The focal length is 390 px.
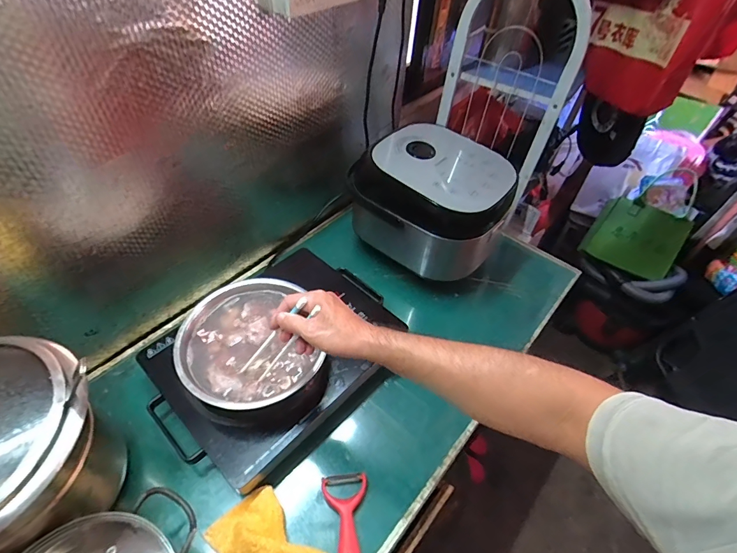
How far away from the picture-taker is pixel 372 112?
3.441ft

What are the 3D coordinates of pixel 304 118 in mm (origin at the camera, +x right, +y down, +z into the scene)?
(-138, -342, 841)

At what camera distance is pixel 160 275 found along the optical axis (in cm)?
76.3

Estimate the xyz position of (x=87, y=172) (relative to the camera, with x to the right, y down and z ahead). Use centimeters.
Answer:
(-40.3, -14.8, 55.8)

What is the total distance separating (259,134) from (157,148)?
20.2 cm

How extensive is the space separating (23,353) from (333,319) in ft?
1.268

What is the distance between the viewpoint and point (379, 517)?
23.47 inches

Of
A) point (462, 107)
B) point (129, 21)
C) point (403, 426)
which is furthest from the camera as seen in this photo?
point (462, 107)

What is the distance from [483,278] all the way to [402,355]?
1.921 ft

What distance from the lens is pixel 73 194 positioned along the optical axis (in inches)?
21.97

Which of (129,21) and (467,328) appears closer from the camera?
(129,21)

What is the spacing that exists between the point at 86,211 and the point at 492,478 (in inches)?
56.86

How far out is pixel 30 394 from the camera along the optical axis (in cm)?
44.7

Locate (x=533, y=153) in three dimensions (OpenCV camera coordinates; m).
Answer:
(0.457, -0.340, 1.079)

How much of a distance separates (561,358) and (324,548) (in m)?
1.696

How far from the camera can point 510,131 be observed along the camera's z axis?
1.248 metres

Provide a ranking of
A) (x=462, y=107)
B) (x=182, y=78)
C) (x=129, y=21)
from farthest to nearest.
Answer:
(x=462, y=107) → (x=182, y=78) → (x=129, y=21)

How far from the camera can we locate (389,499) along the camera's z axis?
0.620 m

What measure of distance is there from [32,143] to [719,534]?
0.756 meters

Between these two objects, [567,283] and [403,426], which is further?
[567,283]

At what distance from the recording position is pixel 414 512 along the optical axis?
0.607 m

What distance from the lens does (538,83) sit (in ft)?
3.093

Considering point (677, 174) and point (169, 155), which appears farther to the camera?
point (677, 174)
